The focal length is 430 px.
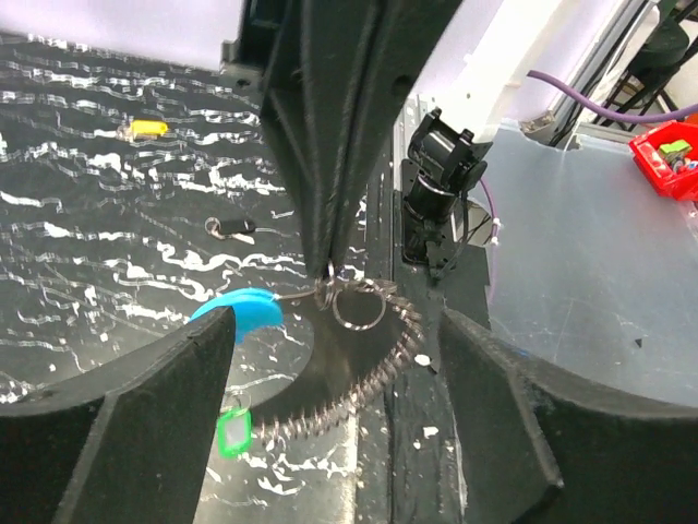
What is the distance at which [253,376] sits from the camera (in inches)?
16.56

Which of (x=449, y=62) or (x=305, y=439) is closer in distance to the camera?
(x=305, y=439)

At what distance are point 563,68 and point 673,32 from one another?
1.976 metres

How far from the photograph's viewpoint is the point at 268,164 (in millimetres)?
607

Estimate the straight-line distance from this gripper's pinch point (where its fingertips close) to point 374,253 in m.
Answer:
0.403

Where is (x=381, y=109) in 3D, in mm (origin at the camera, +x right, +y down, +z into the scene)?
(14, -55, 150)

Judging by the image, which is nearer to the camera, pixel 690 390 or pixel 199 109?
pixel 690 390

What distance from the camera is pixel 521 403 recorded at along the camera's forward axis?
81 mm

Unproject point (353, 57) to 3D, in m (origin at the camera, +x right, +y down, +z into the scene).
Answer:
(0.004, -0.067, 0.137)

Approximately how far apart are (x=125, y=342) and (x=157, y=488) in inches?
14.74

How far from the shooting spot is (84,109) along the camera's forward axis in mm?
608

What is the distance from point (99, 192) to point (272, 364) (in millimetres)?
310

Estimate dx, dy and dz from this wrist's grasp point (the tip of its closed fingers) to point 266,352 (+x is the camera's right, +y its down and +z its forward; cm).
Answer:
(-7.4, 7.0, 28.9)

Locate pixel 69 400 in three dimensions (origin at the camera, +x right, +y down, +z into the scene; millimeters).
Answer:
(-43, 21, 66)

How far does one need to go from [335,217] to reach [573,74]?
0.739m

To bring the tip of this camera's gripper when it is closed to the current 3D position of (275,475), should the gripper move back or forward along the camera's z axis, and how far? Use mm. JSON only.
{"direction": "forward", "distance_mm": 222}

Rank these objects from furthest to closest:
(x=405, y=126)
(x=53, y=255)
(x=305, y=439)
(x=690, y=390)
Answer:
(x=405, y=126) > (x=690, y=390) > (x=53, y=255) > (x=305, y=439)

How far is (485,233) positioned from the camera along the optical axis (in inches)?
23.65

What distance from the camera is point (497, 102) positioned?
1.454 feet

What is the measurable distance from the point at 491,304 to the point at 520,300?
4.3cm

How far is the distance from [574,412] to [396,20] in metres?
0.120

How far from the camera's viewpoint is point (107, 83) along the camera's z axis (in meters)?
0.652

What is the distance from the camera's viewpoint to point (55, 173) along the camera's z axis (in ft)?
1.734

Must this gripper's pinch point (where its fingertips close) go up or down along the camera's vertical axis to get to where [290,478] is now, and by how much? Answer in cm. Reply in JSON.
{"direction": "down", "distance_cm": 16.8}

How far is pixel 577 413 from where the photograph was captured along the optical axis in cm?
6.3

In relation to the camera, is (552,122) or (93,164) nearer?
(93,164)

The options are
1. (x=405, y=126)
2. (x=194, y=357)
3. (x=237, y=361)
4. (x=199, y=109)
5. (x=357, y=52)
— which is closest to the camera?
(x=194, y=357)
